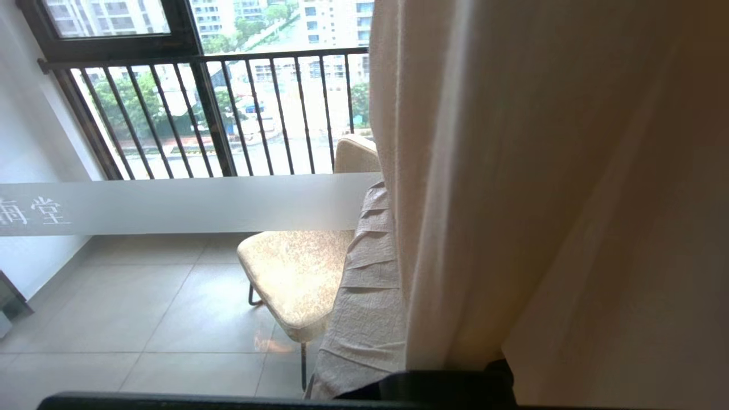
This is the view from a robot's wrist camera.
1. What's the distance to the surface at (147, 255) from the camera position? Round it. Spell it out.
Seven feet
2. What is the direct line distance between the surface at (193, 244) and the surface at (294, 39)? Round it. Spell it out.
Four feet
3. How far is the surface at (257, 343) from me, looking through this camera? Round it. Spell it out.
Five feet
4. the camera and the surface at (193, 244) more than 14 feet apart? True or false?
False
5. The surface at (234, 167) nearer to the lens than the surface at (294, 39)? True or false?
False
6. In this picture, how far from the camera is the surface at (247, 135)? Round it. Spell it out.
Six feet
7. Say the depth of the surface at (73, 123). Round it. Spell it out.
Six feet
